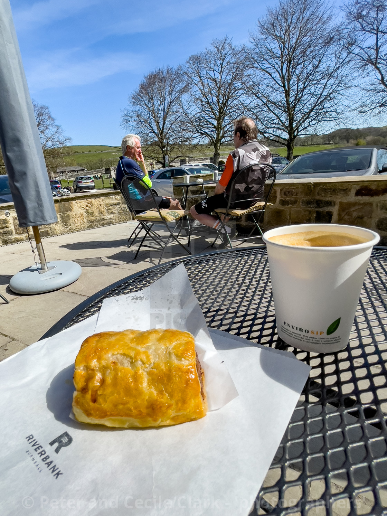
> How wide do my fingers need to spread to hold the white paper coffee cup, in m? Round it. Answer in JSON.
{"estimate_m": 0.07}
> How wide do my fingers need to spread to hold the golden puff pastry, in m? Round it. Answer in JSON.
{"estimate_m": 0.10}
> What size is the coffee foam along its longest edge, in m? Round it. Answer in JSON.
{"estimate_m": 0.09}
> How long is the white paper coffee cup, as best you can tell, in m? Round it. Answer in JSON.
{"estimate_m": 0.10}
